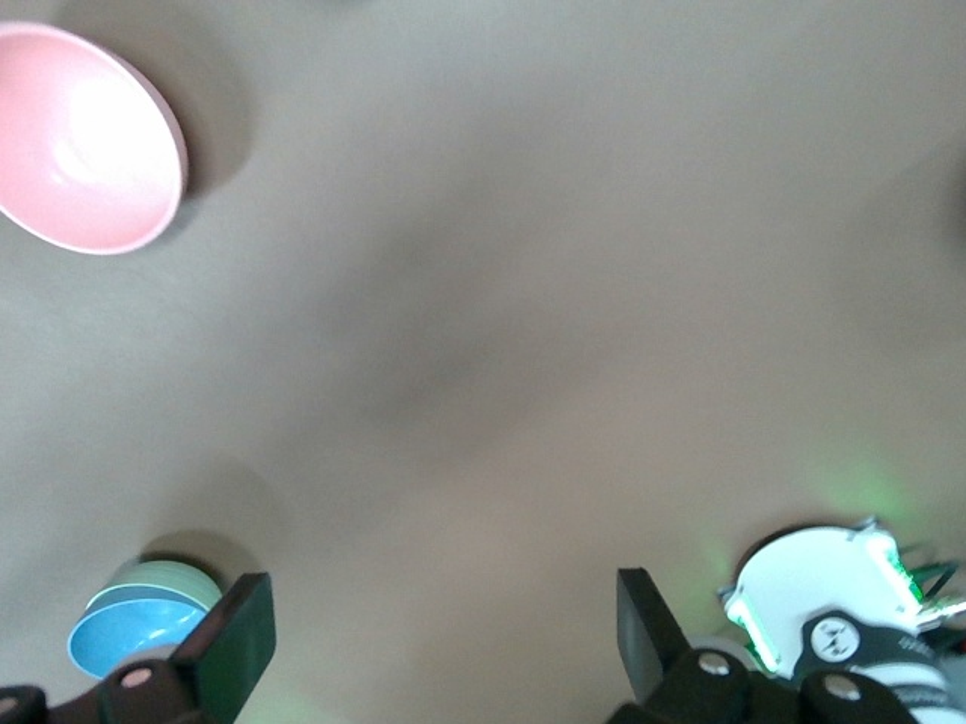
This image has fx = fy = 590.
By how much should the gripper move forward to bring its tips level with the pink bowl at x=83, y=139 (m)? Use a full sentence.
The pink bowl at x=83, y=139 lies ahead of the gripper tips, along the gripper axis, by 0.258 m.
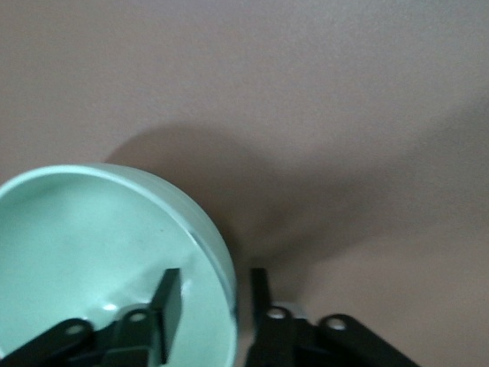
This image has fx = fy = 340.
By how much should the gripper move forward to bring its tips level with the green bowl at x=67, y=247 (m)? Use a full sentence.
The green bowl at x=67, y=247 lies ahead of the gripper tips, along the gripper axis, by 0.017 m.
